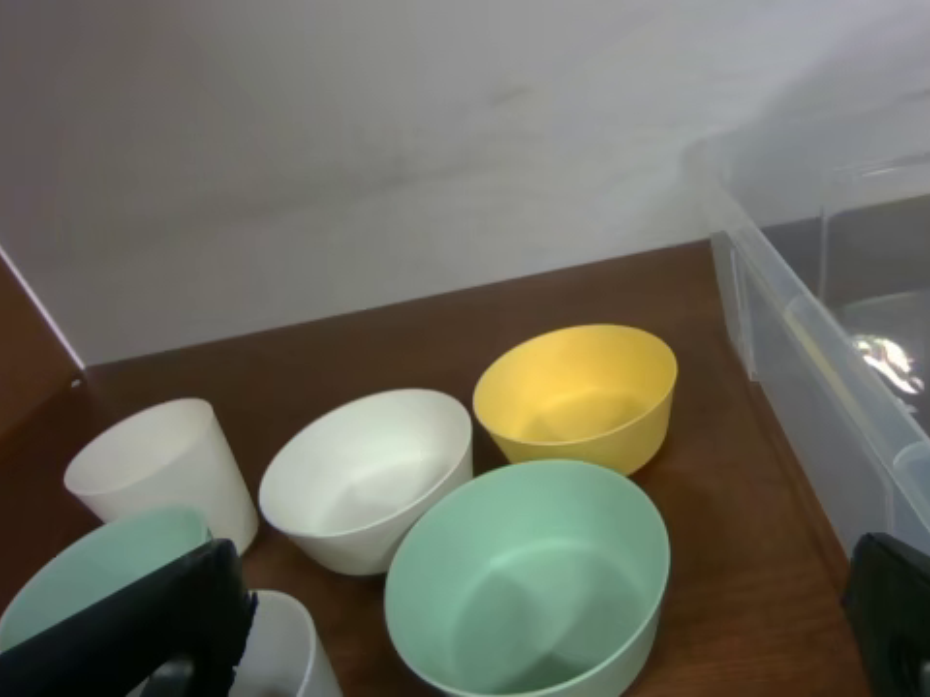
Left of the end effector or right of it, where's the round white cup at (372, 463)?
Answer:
Left
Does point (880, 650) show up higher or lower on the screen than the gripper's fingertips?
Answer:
Lower
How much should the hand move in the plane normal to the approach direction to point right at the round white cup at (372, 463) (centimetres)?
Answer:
11.3 centimetres to the left, 16.5 centimetres down
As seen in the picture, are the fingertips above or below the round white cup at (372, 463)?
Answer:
Below
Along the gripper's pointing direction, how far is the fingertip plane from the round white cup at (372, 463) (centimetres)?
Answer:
25.0 centimetres
